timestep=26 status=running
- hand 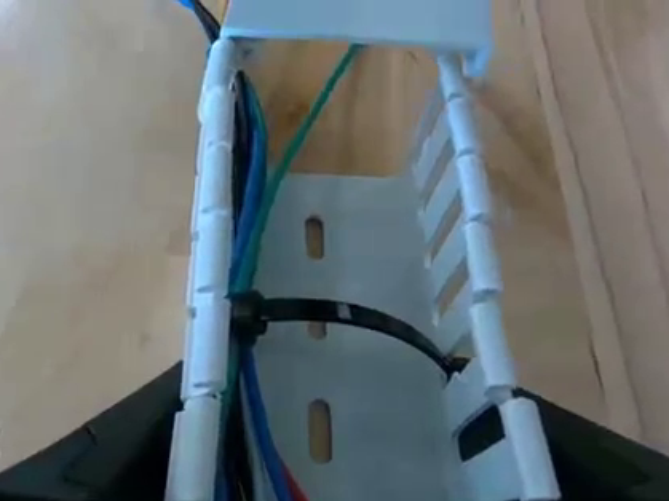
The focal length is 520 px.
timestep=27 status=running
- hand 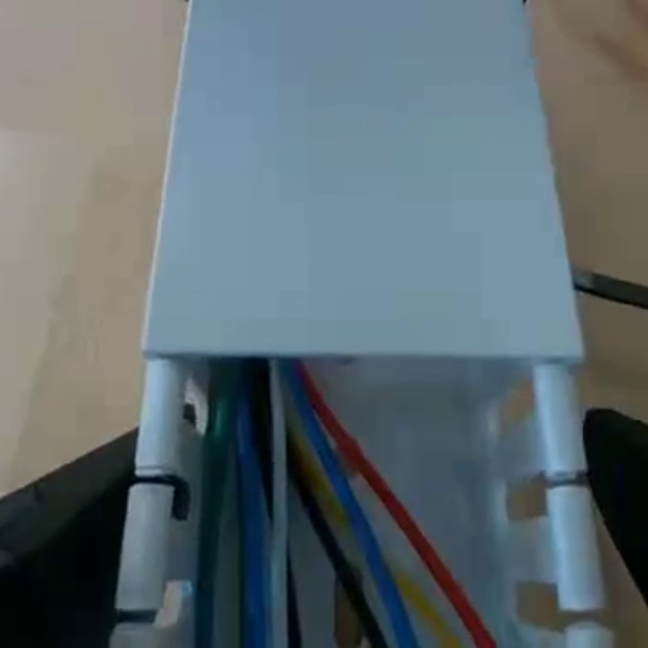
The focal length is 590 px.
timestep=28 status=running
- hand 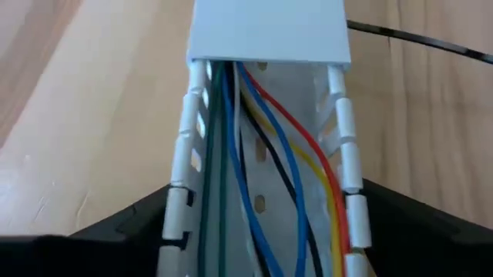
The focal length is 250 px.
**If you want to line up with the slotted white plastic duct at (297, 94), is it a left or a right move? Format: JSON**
{"estimate": "right"}

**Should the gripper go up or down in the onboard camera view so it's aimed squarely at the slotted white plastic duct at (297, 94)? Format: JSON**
{"estimate": "up"}

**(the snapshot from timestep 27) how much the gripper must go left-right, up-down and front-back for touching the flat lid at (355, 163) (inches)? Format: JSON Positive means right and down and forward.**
{"right_in": -0.3, "down_in": -1.9, "forward_in": -0.1}

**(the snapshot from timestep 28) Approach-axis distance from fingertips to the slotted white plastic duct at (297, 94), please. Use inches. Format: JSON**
{"estimate_in": 1.4}

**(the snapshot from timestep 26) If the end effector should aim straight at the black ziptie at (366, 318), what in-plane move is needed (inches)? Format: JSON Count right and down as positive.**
{"right_in": 0.3, "down_in": -0.5}

